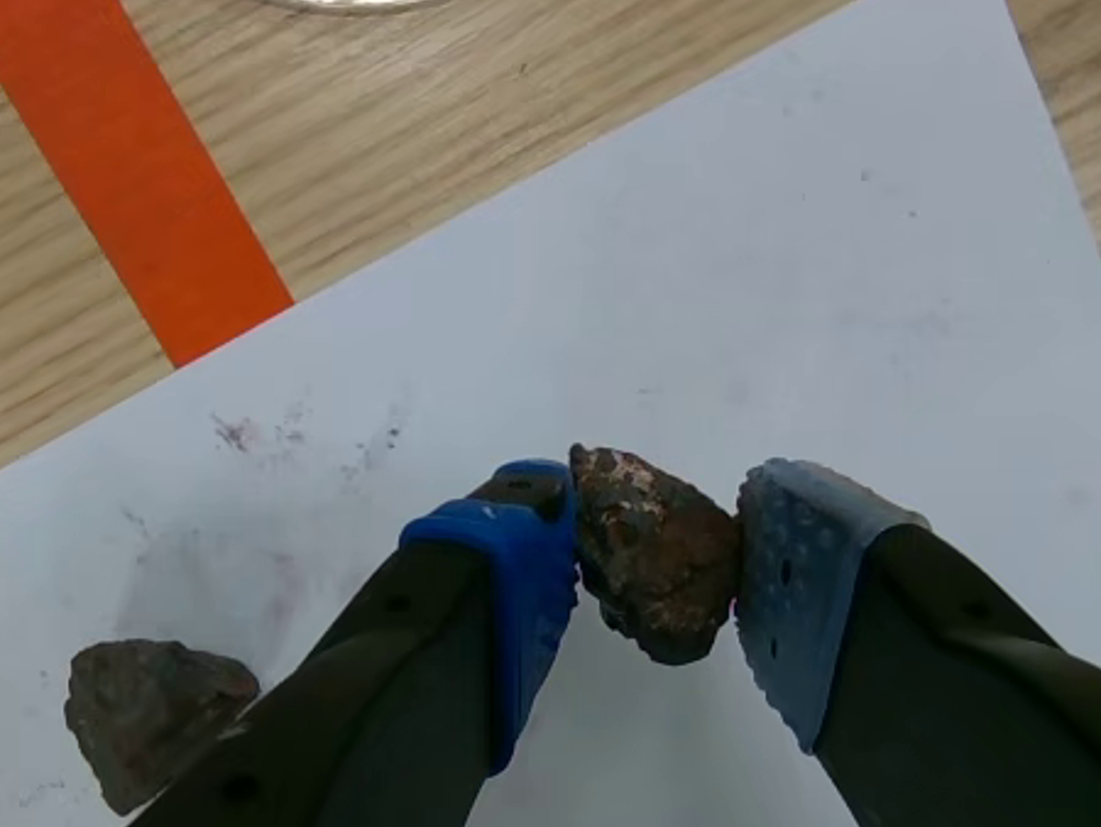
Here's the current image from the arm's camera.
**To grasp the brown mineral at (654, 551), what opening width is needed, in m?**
roughly 0.02 meters

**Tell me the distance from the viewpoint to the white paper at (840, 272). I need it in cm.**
roughly 15 centimeters

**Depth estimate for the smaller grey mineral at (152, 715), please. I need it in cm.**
roughly 13 centimeters

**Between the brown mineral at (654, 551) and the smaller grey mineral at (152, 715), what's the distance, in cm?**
roughly 7 centimeters

